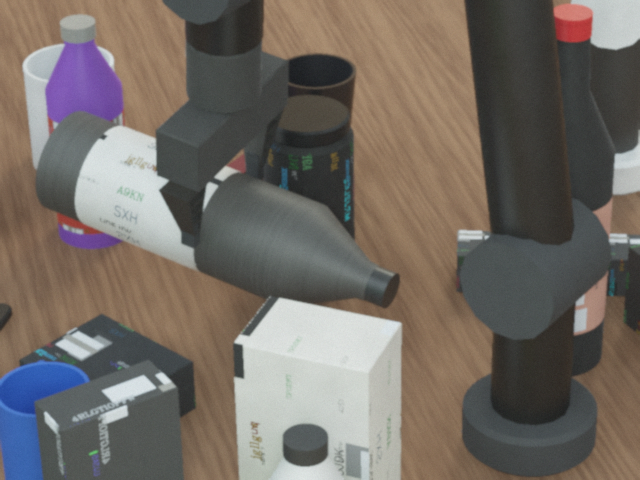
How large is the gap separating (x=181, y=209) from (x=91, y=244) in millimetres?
256

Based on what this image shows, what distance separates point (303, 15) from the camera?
2.177 metres

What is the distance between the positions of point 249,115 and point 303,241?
107mm

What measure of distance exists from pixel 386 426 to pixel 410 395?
0.206 metres

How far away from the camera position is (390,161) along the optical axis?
1886 millimetres

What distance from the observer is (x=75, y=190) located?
5.286 ft

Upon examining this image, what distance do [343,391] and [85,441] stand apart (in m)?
0.174

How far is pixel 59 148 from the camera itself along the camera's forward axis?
1616 mm

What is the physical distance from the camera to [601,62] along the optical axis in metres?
1.774

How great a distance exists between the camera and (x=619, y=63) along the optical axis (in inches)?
69.66

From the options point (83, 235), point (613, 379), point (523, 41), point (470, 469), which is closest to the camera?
point (523, 41)

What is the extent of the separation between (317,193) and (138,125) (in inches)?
14.55

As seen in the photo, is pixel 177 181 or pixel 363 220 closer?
pixel 177 181

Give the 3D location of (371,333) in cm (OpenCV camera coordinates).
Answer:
(3.5, 6.3, 132.9)

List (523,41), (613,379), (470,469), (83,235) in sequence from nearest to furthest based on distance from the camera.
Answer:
1. (523,41)
2. (470,469)
3. (613,379)
4. (83,235)

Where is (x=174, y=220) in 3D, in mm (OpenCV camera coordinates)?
(-116, -16, 1574)

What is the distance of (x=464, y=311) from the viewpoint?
1.658 m

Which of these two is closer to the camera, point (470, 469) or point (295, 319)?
point (295, 319)

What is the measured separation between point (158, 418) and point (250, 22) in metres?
0.329

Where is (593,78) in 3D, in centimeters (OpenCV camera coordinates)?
(24.8, -14.6, 178.8)

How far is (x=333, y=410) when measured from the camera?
1.317m

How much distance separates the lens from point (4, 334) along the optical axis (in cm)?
164.0
